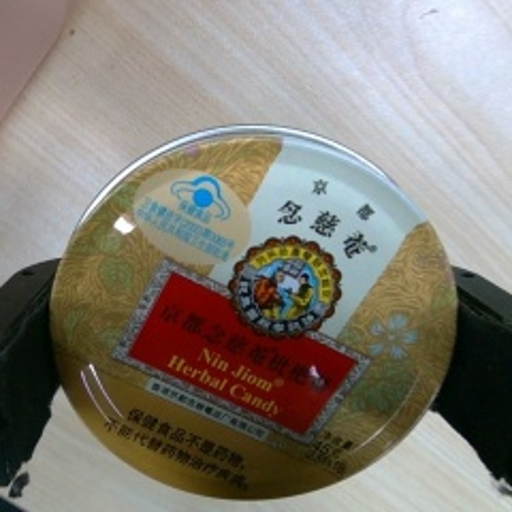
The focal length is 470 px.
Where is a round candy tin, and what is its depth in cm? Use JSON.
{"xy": [252, 299], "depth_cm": 6.7}
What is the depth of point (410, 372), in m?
0.071
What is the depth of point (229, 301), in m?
0.067
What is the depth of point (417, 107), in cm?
15.7
